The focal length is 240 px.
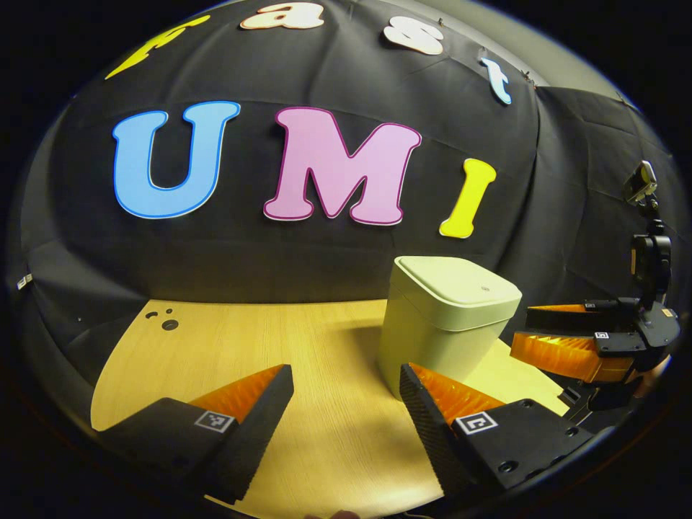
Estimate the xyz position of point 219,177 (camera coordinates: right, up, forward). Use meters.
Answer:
(-0.257, 0.191, 0.394)

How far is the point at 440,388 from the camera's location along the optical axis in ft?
0.338

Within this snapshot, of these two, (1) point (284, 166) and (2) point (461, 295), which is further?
(1) point (284, 166)

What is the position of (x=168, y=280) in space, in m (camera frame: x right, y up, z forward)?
(-0.487, -0.060, 0.496)

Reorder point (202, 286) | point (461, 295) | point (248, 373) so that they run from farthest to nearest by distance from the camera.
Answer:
point (202, 286) > point (248, 373) > point (461, 295)

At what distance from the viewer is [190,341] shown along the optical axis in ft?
1.457

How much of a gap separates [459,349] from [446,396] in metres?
0.282

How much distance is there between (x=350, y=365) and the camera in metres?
0.467

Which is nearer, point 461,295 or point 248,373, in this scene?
point 461,295

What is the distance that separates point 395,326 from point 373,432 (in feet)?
0.771

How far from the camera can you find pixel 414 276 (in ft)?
1.190

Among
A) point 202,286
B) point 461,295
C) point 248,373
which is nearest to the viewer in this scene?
point 461,295

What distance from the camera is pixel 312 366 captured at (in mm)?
451

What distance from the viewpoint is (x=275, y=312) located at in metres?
0.630

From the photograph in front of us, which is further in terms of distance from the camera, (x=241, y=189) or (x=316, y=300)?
(x=316, y=300)

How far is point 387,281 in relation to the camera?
27.39 inches

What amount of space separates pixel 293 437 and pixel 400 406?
213 mm

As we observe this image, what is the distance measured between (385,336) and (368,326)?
0.166 metres

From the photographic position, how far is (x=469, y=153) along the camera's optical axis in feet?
1.638

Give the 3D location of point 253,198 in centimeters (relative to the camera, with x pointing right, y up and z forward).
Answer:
(-19.6, 14.8, 44.8)

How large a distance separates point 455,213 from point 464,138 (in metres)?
0.240

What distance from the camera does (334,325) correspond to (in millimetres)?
607

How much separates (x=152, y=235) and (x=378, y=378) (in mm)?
649
